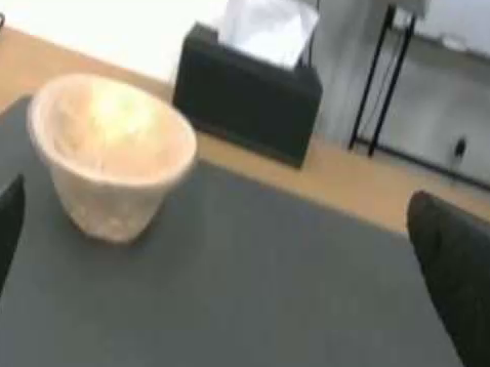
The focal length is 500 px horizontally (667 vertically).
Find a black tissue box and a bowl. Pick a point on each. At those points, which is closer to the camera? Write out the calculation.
Black tissue box: at (244, 100), depth ≈ 68.3 cm
Bowl: at (114, 147), depth ≈ 50.9 cm
Compare the depths: 50.9 < 68.3
Closer to the camera: bowl
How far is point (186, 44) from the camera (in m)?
0.67
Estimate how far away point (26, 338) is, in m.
0.33
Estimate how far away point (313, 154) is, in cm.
76.4
